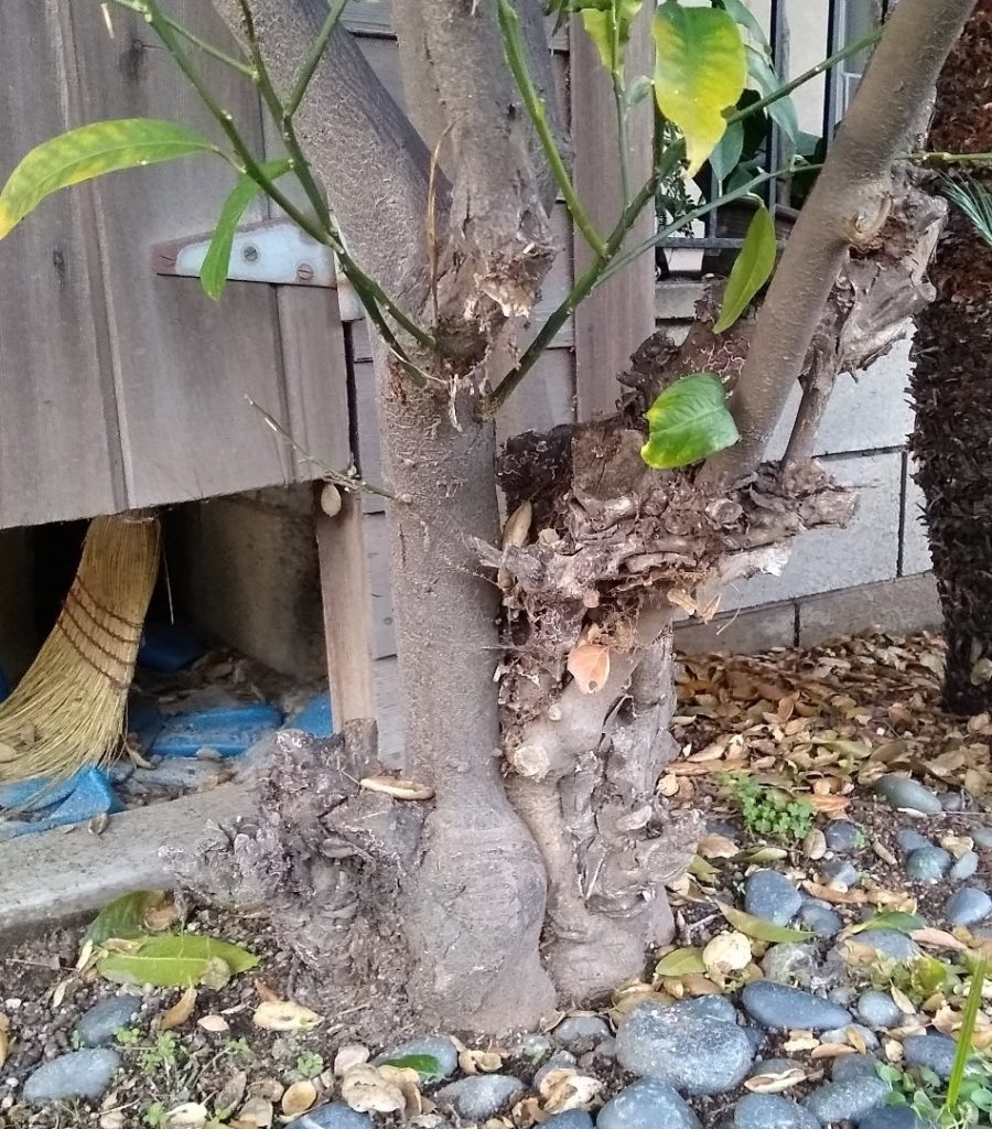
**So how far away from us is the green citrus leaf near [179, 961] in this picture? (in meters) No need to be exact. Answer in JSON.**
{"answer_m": 1.34}

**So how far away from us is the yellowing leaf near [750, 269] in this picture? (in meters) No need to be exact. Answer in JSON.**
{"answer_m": 1.06}

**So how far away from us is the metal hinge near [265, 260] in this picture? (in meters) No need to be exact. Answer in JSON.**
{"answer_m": 1.44}

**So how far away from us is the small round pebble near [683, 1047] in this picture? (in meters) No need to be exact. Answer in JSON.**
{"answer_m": 1.23}

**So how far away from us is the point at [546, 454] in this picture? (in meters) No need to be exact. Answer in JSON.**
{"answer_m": 1.26}

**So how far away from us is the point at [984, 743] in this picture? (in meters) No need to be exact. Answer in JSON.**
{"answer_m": 1.73}

